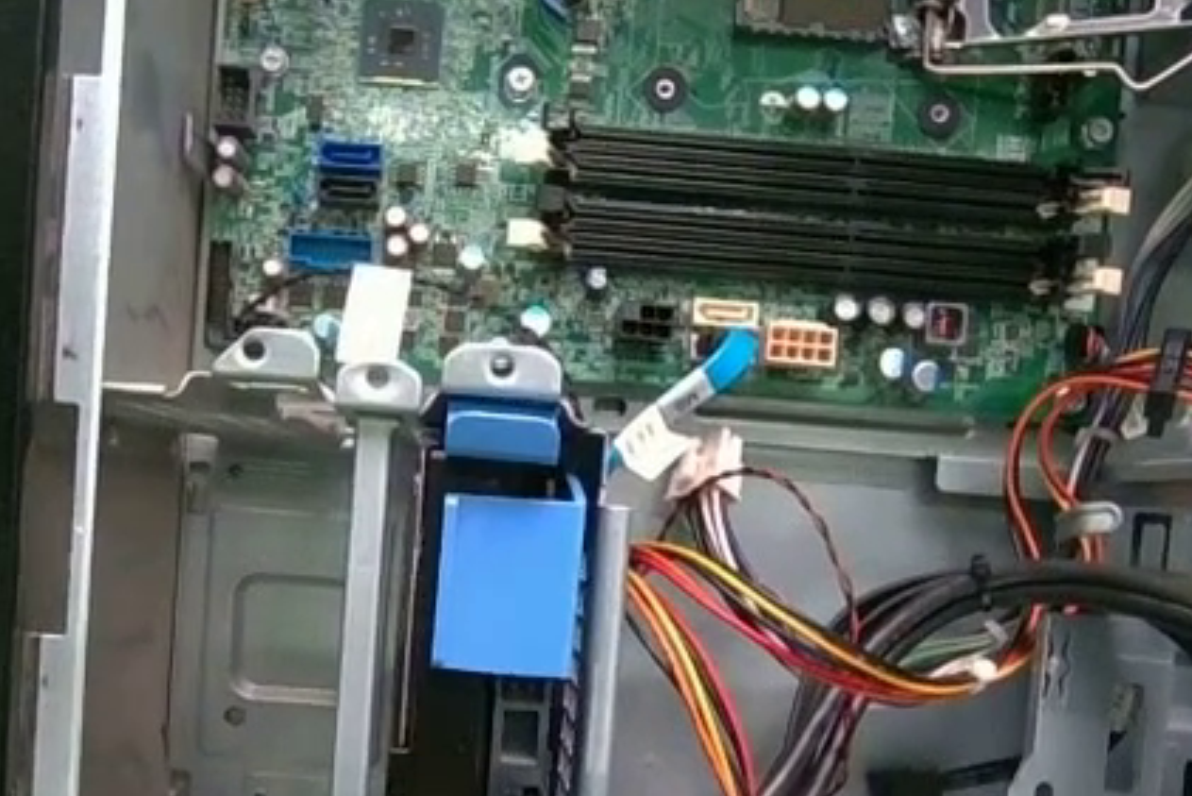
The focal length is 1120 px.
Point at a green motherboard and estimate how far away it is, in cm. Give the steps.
Pixel: (434, 7)
Edges: (216, 83), (1114, 148)
Size in pixels = √((1114 − 216)² + (148 − 83)²) = 900 px
Real size ≈ 24.5 cm
Distance from the camera = focal length × real size / size in pixels = 1120 × 24.5 / 900 = 30.5 cm
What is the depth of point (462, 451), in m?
0.162
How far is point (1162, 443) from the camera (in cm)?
27.6
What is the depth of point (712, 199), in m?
0.300
